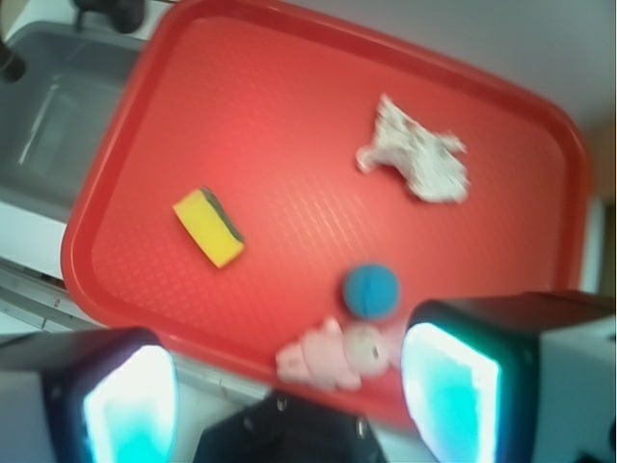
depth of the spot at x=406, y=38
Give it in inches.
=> 11.3 inches.
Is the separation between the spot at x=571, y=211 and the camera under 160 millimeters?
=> No.
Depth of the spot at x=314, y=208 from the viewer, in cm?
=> 25.8 centimeters.
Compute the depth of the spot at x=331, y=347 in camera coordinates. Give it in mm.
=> 218 millimeters.
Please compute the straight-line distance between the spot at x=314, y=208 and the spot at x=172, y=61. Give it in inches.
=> 7.1 inches.
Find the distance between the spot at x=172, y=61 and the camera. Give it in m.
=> 0.270 meters.
